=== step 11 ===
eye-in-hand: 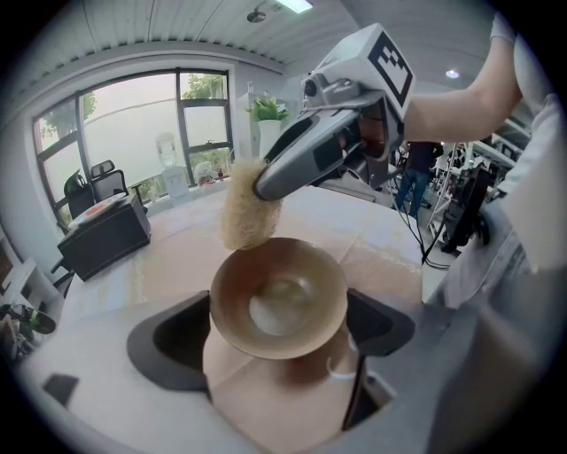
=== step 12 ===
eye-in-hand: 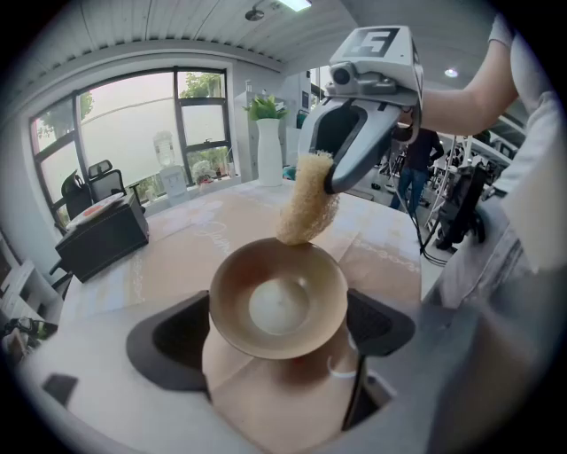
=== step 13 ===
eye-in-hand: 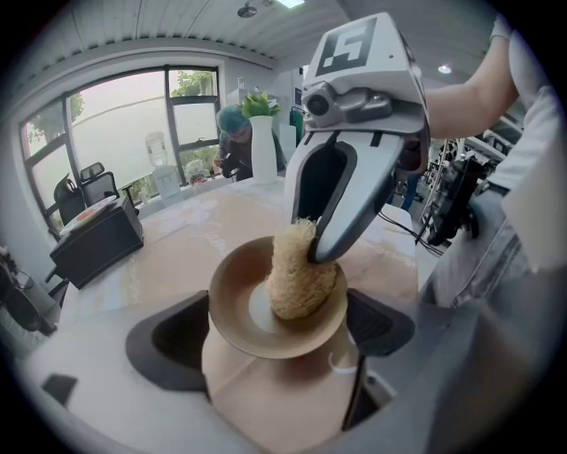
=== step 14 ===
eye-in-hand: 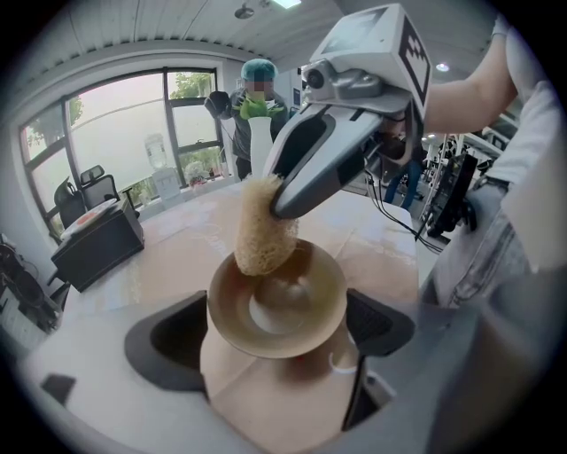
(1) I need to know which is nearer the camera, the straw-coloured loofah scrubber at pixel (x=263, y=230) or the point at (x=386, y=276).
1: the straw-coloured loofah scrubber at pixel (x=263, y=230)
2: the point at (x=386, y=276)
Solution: 1
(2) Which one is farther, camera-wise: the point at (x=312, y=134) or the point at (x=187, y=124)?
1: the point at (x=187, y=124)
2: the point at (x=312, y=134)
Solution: 1
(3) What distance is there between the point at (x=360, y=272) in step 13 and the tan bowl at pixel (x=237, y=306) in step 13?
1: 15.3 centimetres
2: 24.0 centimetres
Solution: 1
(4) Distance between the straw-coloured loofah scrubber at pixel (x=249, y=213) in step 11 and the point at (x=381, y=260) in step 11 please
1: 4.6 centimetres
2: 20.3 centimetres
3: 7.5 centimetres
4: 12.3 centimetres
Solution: 2
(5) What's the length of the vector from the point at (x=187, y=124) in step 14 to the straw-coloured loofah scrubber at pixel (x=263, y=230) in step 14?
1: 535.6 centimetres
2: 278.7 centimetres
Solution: 2
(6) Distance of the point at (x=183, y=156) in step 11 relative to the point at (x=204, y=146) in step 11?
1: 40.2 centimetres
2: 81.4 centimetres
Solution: 1
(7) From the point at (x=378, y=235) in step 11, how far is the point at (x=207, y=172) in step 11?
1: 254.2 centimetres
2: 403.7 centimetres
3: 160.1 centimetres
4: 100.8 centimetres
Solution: 1
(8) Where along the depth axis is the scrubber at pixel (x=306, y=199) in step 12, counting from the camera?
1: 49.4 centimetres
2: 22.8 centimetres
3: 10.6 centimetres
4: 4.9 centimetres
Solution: 3
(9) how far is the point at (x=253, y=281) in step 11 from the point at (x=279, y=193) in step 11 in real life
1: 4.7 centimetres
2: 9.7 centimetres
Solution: 2
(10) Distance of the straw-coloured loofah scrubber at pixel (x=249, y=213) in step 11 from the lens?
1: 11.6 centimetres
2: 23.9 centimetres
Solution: 1
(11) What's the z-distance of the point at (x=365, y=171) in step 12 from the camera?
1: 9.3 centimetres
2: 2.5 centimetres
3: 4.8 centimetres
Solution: 1
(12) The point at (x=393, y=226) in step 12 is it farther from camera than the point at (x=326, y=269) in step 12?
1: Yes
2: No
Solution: 1
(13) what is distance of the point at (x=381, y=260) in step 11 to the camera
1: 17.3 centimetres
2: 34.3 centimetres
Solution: 1
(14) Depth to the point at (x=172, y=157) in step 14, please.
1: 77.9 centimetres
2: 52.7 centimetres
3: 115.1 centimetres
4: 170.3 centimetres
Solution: 4
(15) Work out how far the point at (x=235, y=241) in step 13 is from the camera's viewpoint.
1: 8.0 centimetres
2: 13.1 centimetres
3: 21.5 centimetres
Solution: 3
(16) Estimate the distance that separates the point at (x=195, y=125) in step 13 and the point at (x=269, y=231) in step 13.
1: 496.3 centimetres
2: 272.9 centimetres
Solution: 2
